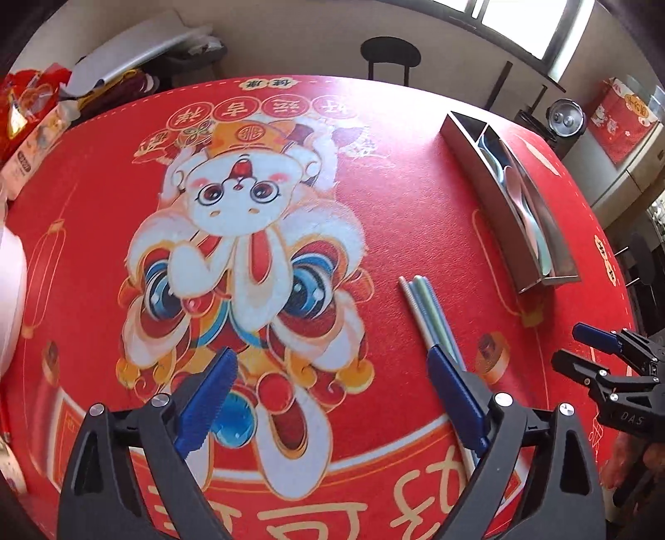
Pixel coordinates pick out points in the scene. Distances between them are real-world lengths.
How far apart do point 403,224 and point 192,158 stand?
0.781 ft

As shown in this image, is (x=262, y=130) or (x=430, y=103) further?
(x=430, y=103)

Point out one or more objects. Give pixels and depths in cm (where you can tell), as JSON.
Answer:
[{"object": "black stool", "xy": [389, 54]}, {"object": "chopsticks", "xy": [424, 308], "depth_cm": 18.6}, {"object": "cooker", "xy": [563, 119]}]

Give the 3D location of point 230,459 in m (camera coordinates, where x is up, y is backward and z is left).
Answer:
(-0.120, -0.127, 0.065)

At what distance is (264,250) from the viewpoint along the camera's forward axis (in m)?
0.196

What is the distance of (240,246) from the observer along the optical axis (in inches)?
7.68

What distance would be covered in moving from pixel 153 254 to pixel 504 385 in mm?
322

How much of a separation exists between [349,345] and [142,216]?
0.225 meters

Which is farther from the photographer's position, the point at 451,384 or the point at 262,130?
the point at 262,130

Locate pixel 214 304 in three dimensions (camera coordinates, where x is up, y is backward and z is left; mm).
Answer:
(-20, -172, 85)

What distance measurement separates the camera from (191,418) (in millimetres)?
67

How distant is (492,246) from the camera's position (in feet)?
0.753

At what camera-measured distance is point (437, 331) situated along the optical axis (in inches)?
7.00

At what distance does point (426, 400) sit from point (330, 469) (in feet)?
0.269

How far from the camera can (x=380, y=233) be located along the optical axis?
216 mm

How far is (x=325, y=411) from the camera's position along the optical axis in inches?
5.92

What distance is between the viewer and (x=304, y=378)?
0.520ft

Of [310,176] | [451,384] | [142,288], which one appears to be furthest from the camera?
[310,176]
